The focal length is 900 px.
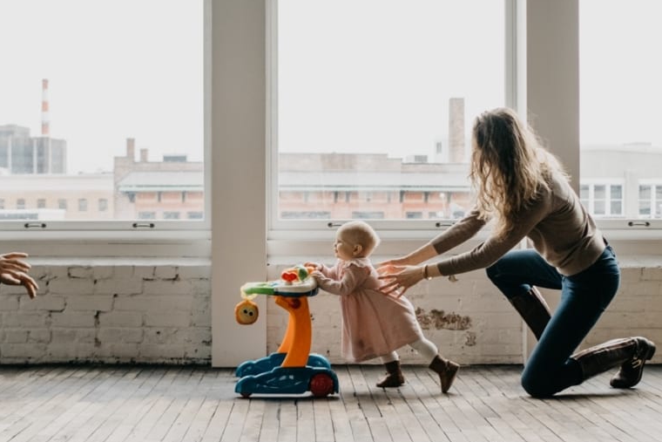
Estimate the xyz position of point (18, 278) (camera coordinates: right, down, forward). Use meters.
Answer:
(-1.36, 0.25, 3.80)

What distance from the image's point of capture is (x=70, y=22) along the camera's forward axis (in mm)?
4827

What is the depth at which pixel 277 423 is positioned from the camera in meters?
3.51

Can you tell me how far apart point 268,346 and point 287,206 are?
768 mm

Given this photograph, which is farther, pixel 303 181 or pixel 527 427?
pixel 303 181

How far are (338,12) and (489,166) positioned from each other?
152cm

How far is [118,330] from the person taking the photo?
465cm

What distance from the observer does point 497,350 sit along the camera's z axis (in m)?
4.80

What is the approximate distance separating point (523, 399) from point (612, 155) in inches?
68.9

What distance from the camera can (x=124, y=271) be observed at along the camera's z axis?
4.63 m

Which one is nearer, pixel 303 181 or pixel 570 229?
pixel 570 229

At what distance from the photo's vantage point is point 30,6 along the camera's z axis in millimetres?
4797

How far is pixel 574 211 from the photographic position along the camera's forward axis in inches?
158

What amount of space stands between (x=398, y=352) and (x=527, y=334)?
2.18 ft

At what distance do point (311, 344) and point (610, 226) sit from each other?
6.07ft

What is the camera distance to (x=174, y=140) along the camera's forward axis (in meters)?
4.88

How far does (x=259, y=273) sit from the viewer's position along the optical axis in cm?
466

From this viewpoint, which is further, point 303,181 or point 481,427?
point 303,181

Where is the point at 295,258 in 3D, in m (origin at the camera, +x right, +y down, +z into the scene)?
(-0.19, 0.20, 4.77)

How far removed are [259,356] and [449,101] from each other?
68.3 inches

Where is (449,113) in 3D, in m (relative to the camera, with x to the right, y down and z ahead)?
(0.65, -0.59, 5.00)
